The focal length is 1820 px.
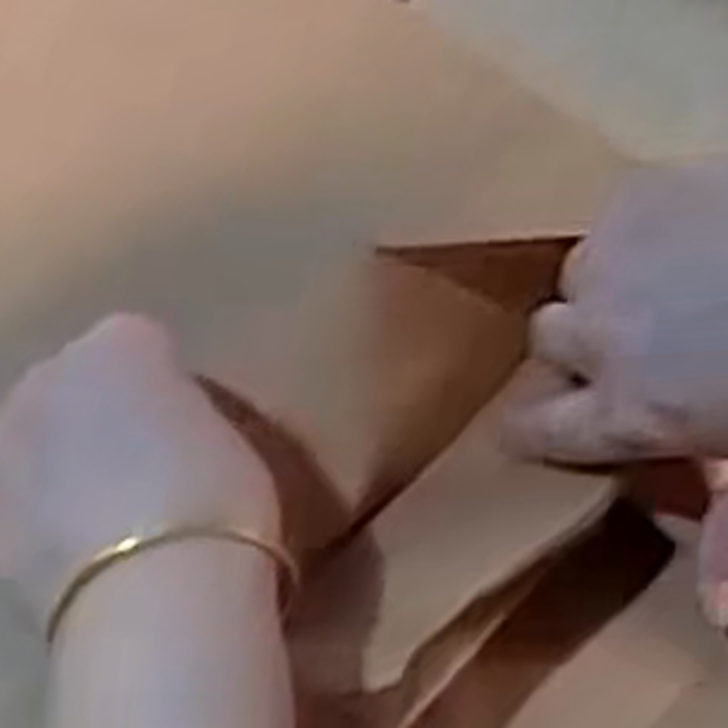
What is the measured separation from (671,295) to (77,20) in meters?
0.29

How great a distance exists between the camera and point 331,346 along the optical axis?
0.55 metres

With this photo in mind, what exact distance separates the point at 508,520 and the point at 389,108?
7.76 inches

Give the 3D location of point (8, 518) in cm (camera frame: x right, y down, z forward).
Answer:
(-8.8, 3.8, 45.0)

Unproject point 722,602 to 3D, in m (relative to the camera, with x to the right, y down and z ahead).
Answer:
(0.098, 0.065, 0.507)

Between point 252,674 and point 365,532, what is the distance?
13.4cm

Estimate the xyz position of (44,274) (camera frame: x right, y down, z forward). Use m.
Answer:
(-0.103, -0.029, 0.583)

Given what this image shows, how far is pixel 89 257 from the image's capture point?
1.927ft

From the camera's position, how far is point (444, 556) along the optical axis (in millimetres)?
500

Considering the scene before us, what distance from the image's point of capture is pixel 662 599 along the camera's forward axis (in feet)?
1.75

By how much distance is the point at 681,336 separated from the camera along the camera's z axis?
1.497ft

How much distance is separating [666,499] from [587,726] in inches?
2.61

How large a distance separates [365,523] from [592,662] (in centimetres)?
8.1

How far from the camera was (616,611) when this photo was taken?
20.91 inches

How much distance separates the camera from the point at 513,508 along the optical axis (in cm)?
51.2

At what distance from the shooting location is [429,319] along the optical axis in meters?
0.55

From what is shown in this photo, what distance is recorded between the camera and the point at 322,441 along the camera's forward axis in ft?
1.81
